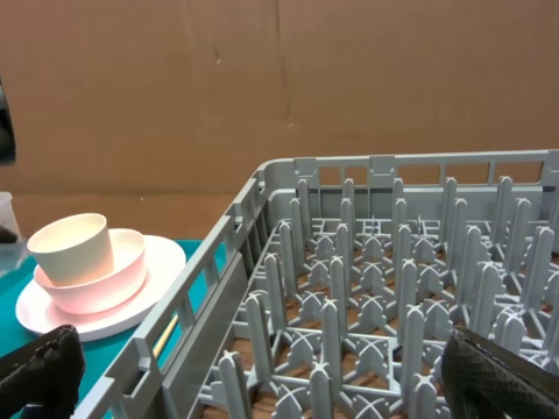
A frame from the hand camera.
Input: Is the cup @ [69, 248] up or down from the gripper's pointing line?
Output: down
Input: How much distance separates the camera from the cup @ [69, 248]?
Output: 35.5 cm
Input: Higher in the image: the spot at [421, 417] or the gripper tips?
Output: the gripper tips
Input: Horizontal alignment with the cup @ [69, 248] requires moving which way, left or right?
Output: left
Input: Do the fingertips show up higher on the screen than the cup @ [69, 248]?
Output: no
